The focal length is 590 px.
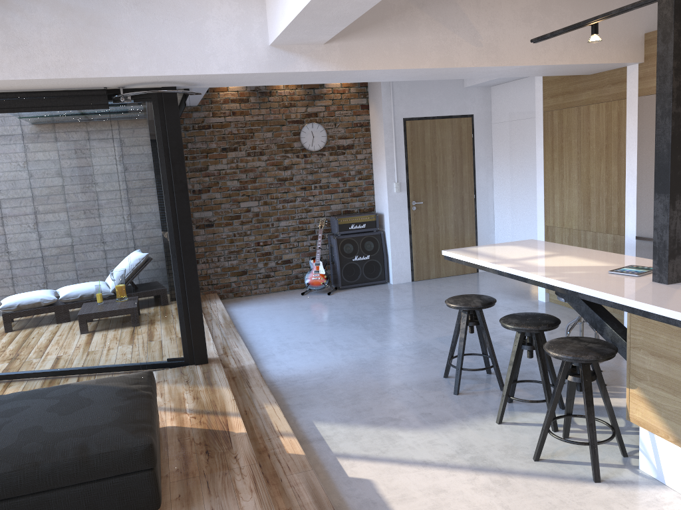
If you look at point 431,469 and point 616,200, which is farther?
point 616,200

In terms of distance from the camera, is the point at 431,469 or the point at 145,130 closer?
the point at 431,469

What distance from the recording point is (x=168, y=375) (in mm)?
4306

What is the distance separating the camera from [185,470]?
2918mm

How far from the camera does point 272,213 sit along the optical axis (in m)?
7.61

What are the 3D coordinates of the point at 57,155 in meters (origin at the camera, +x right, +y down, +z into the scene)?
(-2.04, -0.78, 4.25)

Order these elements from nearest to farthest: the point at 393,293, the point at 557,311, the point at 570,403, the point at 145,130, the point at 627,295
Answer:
the point at 627,295, the point at 570,403, the point at 145,130, the point at 557,311, the point at 393,293

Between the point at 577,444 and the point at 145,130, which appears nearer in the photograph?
the point at 577,444

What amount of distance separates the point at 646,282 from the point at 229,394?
2571 millimetres

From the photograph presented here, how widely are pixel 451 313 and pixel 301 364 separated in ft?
6.47

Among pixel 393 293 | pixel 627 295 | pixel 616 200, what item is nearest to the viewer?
pixel 627 295

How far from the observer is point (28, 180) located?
14.0 ft

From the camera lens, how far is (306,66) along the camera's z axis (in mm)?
3908

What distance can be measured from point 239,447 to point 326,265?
4931mm

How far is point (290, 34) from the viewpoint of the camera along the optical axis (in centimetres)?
355

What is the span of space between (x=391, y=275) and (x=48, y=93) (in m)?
4.86

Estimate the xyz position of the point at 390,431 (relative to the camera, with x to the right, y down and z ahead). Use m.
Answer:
(0.31, 1.03, 3.61)

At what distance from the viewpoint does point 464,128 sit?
7741 mm

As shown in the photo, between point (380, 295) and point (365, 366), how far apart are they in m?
2.47

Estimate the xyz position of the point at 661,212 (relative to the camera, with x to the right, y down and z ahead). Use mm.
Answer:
(1634, -265, 3002)

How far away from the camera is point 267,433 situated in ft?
11.4

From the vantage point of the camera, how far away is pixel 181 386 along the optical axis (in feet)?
13.4

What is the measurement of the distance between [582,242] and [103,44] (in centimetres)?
444
